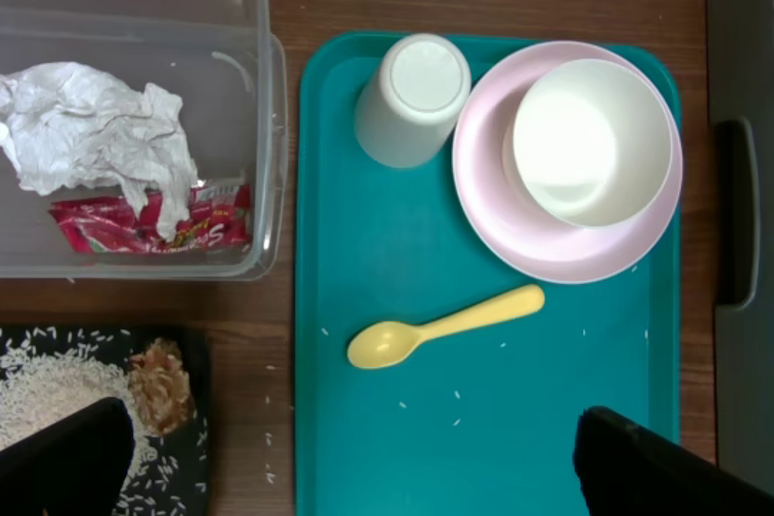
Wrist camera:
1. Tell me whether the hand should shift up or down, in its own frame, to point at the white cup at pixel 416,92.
It's up in the gripper's frame.
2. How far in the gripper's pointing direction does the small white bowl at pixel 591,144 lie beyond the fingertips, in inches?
About 12.2 inches, forward only.
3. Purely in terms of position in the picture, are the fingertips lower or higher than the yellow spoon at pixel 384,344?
The fingertips are lower in the picture.
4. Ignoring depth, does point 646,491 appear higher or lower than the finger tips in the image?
In the image, point 646,491 appears lower than the finger tips.
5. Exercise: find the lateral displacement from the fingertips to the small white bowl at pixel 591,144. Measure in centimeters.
It comes to 19.1 centimeters right.
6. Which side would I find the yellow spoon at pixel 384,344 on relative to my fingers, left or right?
The answer is right.
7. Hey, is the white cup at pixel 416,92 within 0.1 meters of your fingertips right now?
Nope
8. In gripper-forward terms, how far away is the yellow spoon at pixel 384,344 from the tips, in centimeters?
21.6 centimeters forward.
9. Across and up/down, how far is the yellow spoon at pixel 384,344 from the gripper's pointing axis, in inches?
Go 0.9 inches right and 5.5 inches down.
